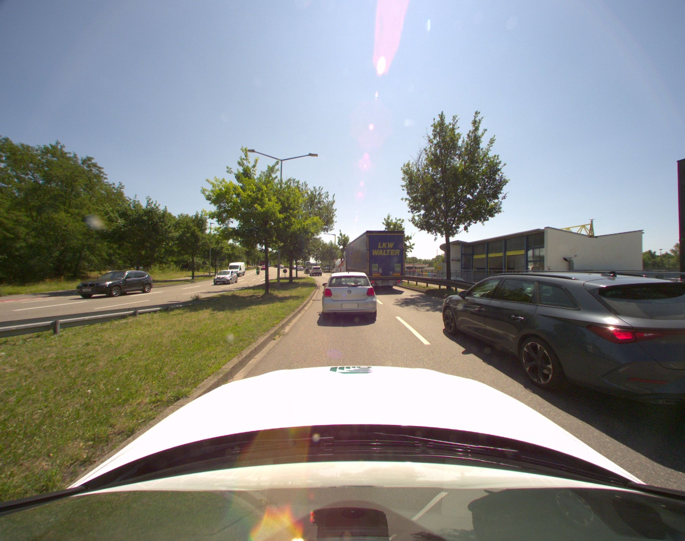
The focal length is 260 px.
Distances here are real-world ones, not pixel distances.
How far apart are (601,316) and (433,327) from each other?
4.11 meters

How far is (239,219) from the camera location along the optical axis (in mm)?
12630

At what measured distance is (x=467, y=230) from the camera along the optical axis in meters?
14.6

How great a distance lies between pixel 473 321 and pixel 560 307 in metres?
1.76

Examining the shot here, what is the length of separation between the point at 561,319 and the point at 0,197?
123 feet

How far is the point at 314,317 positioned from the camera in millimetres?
8289

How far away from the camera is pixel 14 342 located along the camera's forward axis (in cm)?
516

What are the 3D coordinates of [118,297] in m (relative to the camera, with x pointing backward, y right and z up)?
(-16.48, -14.74, -1.77)

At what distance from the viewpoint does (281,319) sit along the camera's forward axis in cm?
706

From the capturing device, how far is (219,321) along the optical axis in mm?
7091

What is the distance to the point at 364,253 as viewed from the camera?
17.1 metres

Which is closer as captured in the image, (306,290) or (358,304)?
(358,304)

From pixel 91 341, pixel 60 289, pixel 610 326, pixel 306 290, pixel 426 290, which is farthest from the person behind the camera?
pixel 60 289

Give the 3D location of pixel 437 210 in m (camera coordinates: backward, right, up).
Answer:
(-15.79, 5.54, 3.54)

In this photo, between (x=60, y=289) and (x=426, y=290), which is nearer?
(x=426, y=290)

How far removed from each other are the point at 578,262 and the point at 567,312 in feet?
97.8

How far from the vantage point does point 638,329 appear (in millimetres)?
2356

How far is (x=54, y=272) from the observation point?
1042 inches

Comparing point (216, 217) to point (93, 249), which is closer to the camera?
point (216, 217)

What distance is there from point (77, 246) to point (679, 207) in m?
44.9

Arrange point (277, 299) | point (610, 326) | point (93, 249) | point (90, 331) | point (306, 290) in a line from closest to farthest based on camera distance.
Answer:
point (610, 326)
point (90, 331)
point (277, 299)
point (306, 290)
point (93, 249)

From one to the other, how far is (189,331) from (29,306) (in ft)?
43.8

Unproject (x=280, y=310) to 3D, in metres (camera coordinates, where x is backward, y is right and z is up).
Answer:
(-8.39, -2.19, -1.34)
